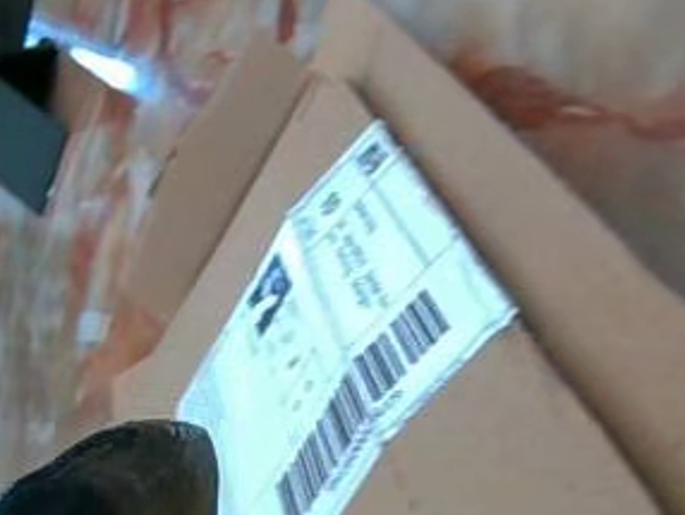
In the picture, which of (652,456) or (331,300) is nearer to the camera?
(652,456)

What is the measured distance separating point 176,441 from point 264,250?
0.143m

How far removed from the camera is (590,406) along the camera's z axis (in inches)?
4.43

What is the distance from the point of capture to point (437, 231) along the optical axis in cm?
16.9

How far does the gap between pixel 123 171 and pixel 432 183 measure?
331mm

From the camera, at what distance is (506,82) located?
21.7 centimetres

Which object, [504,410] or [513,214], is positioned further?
[513,214]

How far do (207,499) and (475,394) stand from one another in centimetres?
4.9

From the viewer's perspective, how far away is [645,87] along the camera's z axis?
177 mm

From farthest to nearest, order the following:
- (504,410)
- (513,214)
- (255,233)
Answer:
(255,233) > (513,214) > (504,410)

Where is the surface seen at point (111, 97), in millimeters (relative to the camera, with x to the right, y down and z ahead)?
(-120, -82, 541)

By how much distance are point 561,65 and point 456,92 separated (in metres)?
0.023

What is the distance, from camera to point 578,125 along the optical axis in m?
0.191

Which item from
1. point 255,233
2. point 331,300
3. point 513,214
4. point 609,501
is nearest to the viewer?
point 609,501

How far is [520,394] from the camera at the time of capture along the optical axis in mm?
124

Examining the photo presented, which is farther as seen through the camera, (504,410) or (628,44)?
(628,44)

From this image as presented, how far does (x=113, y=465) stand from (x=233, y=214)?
21.6 centimetres

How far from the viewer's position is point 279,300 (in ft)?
0.700

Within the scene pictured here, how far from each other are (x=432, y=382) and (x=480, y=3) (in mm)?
119

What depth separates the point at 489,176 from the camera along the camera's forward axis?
0.172 meters

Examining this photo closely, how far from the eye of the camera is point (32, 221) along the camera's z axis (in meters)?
0.669

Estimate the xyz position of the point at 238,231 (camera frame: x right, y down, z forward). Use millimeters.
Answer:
(-27, -6, 261)

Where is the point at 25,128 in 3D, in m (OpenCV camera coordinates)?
(-0.192, -0.076, 0.632)
